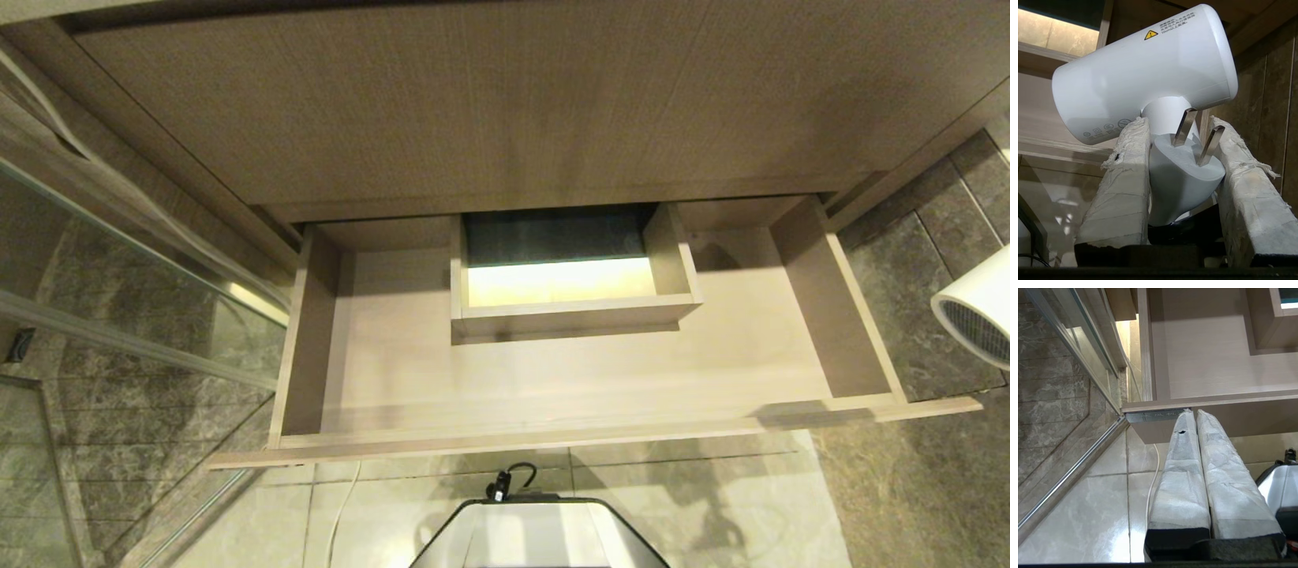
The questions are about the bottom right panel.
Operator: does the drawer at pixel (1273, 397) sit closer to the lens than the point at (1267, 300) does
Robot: Yes.
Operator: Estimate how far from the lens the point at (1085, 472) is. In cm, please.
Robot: 71.1
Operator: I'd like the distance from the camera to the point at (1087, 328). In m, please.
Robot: 0.502
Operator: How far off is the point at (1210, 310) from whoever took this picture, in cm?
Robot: 58.8
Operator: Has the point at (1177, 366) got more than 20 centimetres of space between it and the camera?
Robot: Yes.
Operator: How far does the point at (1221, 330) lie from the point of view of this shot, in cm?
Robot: 57.4
